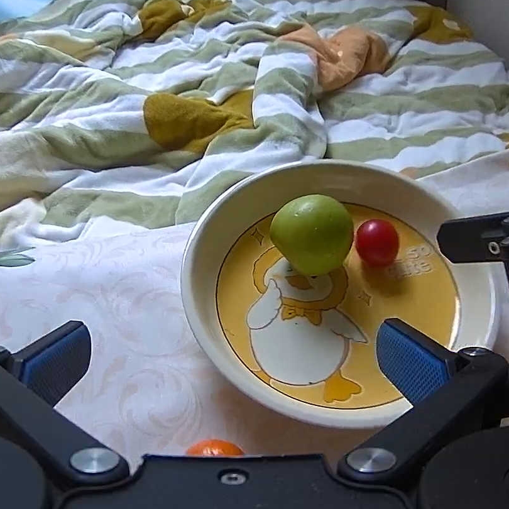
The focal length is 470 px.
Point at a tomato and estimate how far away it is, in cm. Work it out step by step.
Pixel: (376, 242)
Edge pixels: (376, 218), (376, 268)
Span in pixels = 268 - 218 = 50 px
Actual span ≈ 3.2 cm
Depth = focal length × actual span / span in pixels = 470 × 3.2 / 50 = 30.1 cm
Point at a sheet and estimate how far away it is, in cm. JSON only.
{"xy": [120, 302], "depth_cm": 29.8}
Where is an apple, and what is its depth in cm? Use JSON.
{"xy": [312, 234], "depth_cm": 27.3}
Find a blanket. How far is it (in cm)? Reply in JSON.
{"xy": [83, 107], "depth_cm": 71.9}
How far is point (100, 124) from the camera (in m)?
0.671
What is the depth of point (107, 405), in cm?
24.8
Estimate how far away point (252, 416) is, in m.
0.242
